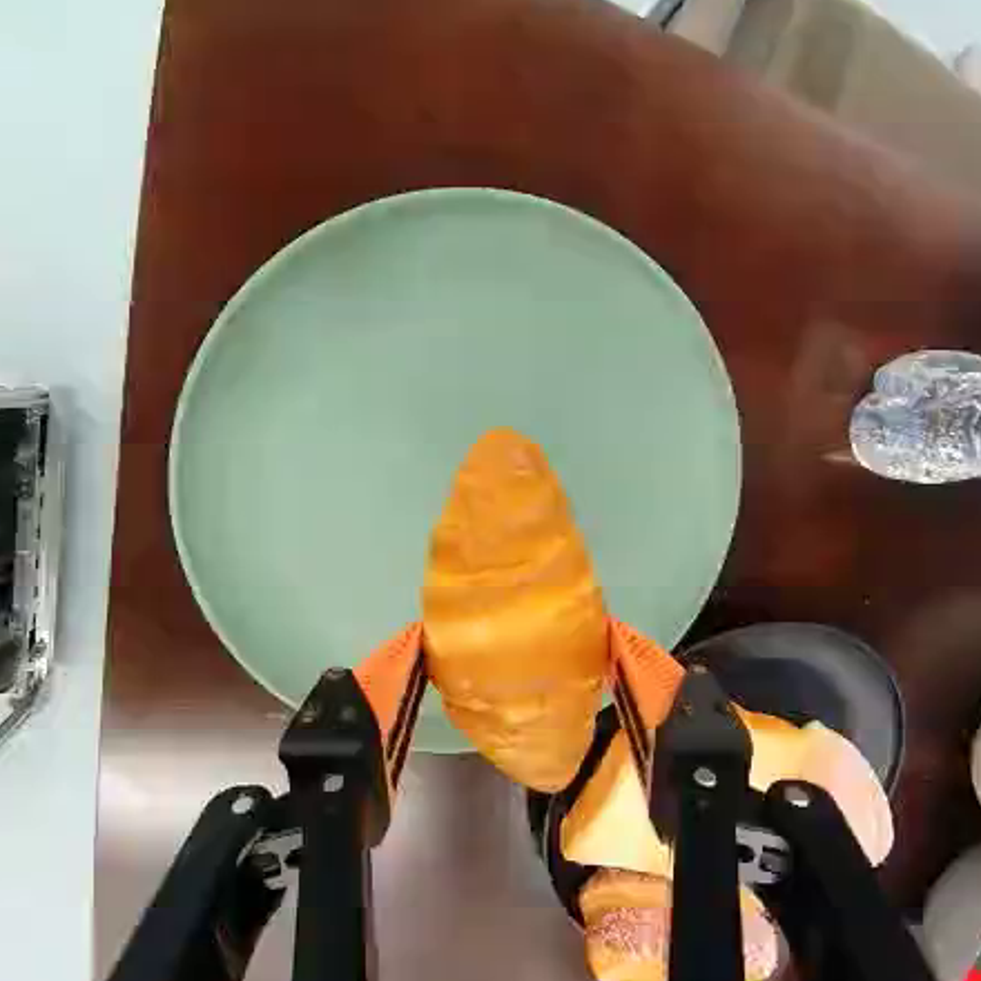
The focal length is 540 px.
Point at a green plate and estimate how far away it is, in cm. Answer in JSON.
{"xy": [433, 319], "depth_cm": 21.2}
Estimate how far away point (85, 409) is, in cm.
82.3
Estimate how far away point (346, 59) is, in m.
0.19
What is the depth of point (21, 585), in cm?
83.0
